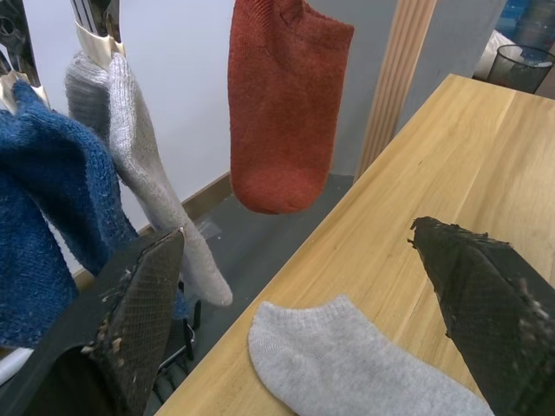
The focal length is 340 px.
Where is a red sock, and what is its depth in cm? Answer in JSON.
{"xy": [288, 49], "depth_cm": 21.8}
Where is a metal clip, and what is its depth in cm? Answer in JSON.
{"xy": [14, 28], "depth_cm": 11.6}
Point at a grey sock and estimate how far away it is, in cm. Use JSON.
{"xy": [321, 359], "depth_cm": 21.4}
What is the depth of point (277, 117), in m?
0.25
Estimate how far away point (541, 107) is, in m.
0.46
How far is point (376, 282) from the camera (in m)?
0.26
